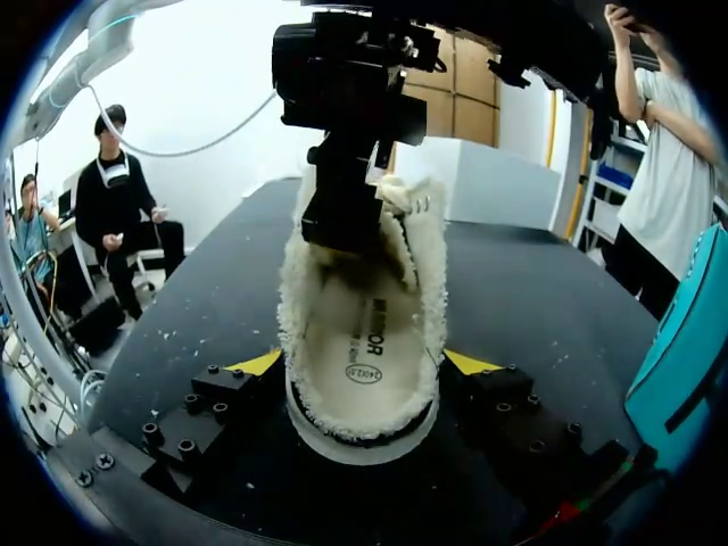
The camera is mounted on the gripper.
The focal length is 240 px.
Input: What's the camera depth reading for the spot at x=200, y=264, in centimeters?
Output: About 22.4cm.
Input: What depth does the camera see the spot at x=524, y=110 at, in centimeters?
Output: About 125.8cm.
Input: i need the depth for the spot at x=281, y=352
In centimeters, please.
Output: About 10.4cm.
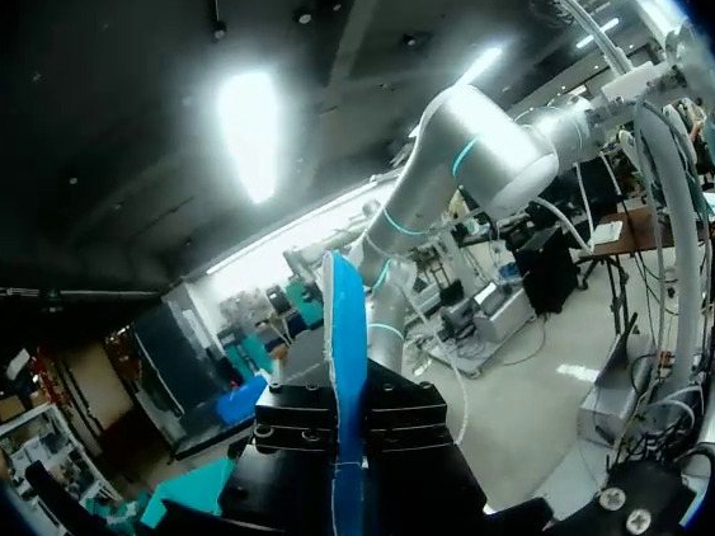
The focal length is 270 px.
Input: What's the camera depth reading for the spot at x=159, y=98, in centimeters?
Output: About 156.3cm.
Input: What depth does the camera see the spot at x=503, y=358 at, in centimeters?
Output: About 161.1cm.
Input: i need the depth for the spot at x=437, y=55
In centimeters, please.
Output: About 297.8cm.
